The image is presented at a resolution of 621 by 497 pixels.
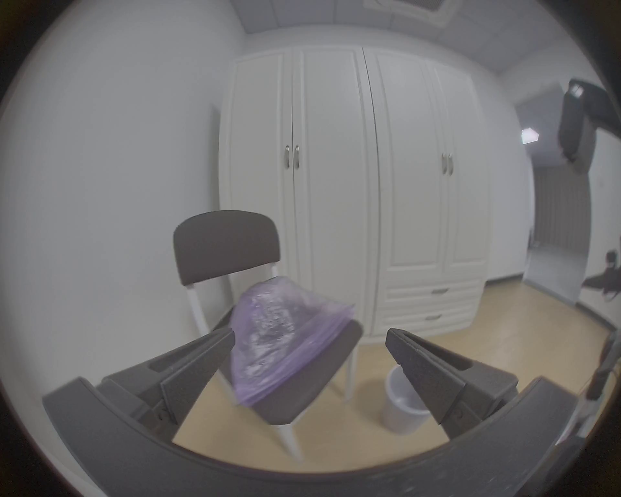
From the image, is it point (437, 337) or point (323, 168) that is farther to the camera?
point (437, 337)

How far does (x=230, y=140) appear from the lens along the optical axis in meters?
0.719

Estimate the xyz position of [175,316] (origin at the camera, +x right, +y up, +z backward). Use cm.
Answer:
(-67.5, -33.9, -66.7)

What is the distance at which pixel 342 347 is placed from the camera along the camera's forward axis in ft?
1.305

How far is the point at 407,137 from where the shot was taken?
0.654 m

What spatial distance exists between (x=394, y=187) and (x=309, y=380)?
0.811 metres

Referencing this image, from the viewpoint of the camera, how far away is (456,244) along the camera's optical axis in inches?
29.13

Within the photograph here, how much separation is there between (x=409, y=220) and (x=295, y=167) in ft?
1.969

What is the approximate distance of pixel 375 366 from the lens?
0.740m

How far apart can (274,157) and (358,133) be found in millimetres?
413

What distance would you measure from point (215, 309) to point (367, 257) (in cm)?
100.5

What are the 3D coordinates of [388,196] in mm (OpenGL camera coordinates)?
(370, 249, -725)

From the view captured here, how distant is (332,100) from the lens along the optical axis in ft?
2.115

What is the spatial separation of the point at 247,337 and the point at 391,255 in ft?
2.382

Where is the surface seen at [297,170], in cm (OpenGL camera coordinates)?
(-5.9, 36.6, -73.1)

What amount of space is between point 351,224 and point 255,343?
0.630 metres

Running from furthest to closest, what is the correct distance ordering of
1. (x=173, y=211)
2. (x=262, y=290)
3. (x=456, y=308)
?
(x=456, y=308) → (x=173, y=211) → (x=262, y=290)

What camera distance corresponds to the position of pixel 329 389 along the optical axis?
640mm

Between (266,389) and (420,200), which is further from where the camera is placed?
(420,200)

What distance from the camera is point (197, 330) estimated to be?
2.575ft

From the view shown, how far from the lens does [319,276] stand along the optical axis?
83.2 centimetres

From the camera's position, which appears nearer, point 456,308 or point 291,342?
point 291,342

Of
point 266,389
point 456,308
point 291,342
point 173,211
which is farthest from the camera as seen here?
point 456,308
